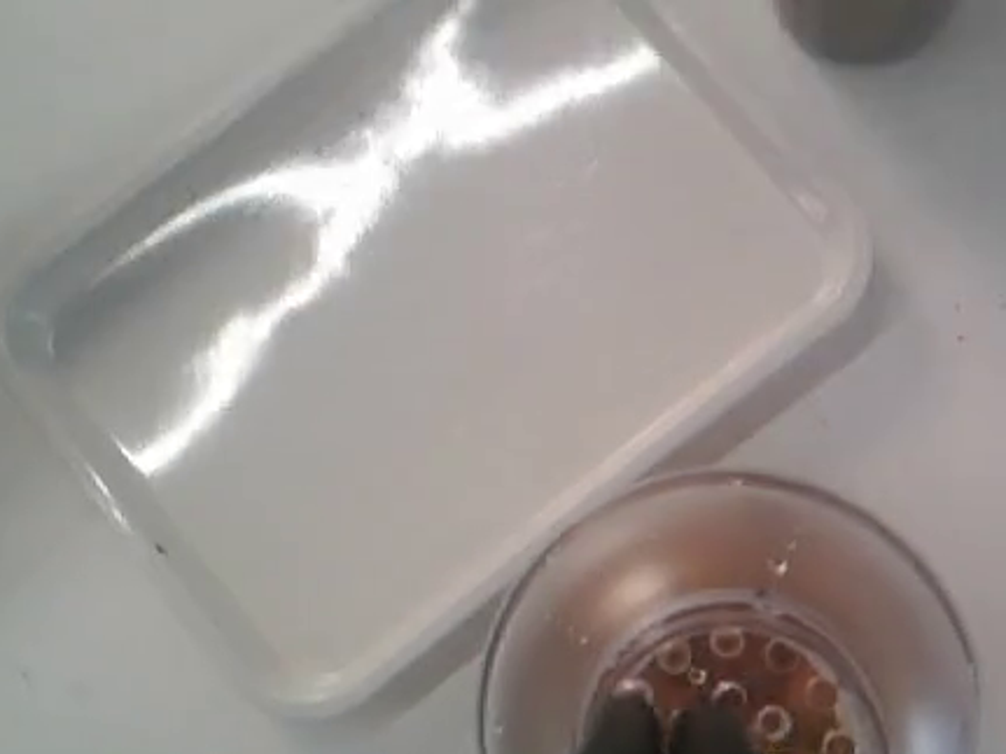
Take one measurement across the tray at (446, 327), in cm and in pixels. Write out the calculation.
Physical size ≈ 23.1 cm
Edges: (149, 544), (724, 90)
Apparent size = sqrt((724 - 149)^2 + (544 - 90)^2) = 733 px
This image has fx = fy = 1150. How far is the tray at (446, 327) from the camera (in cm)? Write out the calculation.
Depth = focal length * physical size / apparent size = 1150 * 23.1 / 733 = 36.2 cm
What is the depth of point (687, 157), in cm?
36.7
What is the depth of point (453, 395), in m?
0.363
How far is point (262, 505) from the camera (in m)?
0.363
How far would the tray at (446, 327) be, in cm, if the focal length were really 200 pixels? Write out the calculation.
Depth = focal length * physical size / apparent size = 200 * 23.1 / 733 = 6.3 cm
